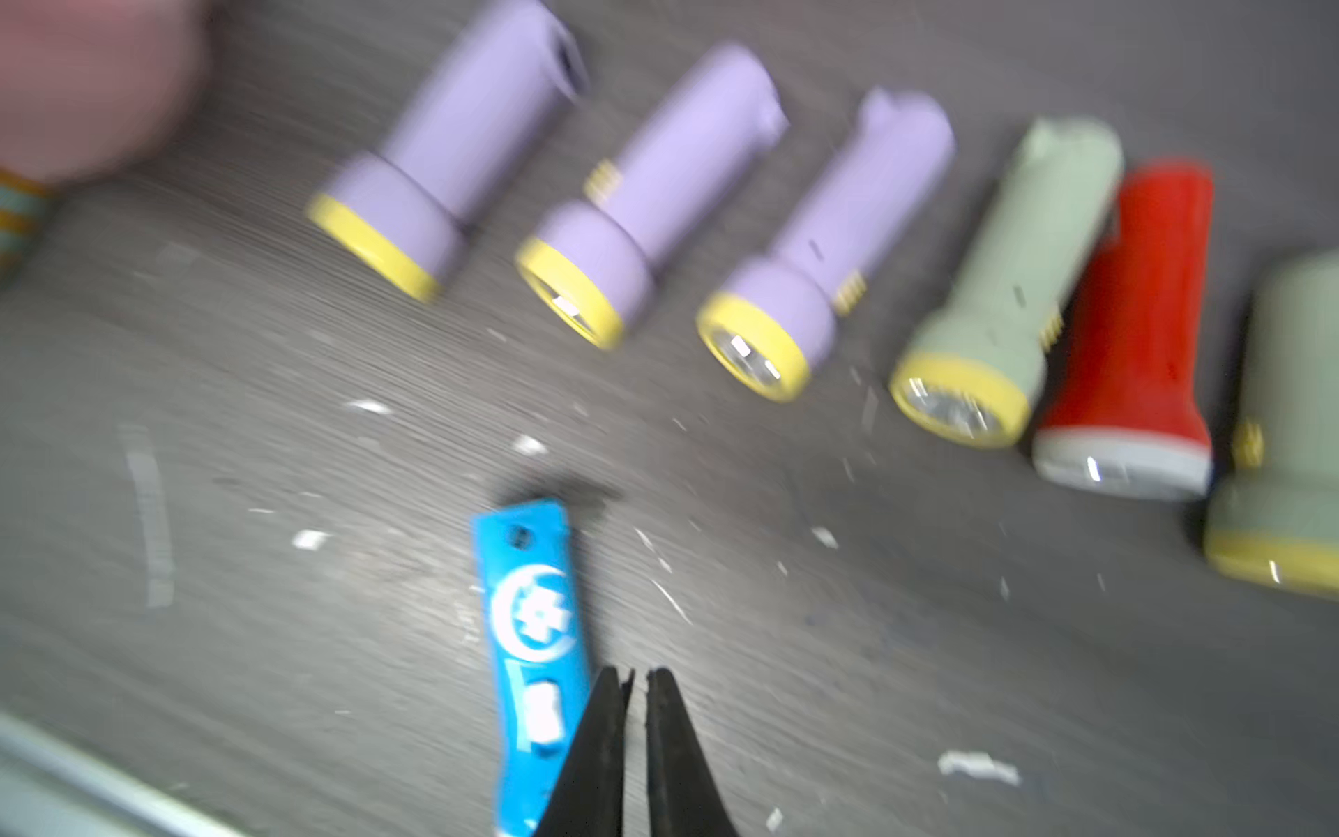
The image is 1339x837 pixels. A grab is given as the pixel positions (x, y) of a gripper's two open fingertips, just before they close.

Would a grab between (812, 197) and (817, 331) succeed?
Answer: No

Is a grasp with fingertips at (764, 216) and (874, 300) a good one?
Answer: Yes

